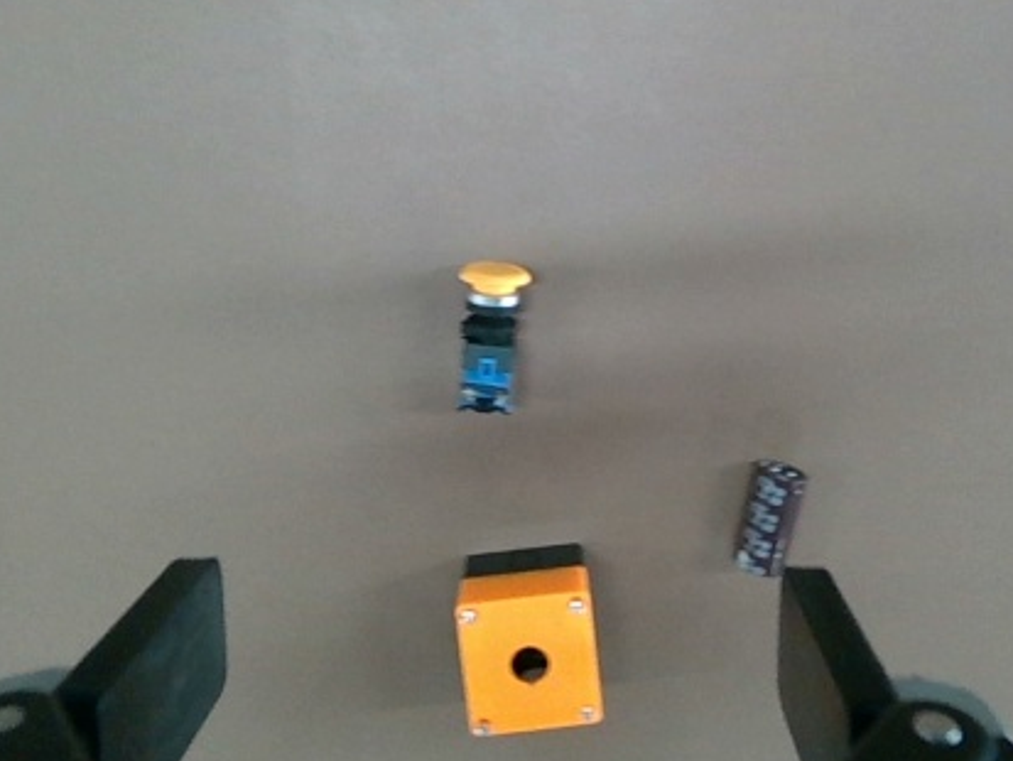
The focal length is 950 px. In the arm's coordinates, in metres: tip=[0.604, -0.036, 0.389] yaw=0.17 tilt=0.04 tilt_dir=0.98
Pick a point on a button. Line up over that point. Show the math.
Button: at (489, 337)
Where the gripper would land: (528, 290)
Offset right in the image: about -0.022 m
Offset up in the image: about -0.024 m
Image right, in the arm's axes = (cos(yaw), sin(yaw)) = (cos(0.17), sin(0.17)) = (0.986, 0.169)
Image up, in the arm's axes = (-sin(yaw), cos(yaw)) = (-0.169, 0.986)
Move = offset right * image right + offset up * image up = -0.022 * (0.986, 0.169) + (-0.024) * (-0.169, 0.986) = (-0.018, -0.027) m
New position = tip + move = (0.604, -0.036) + (-0.018, -0.027) = (0.586, -0.063) m
Length of the move = sqrt((-0.018)^2 + (-0.027)^2) = 0.032 m
Lined up before moving (within 0.02 m)? 0.032 >= 0.02, so no
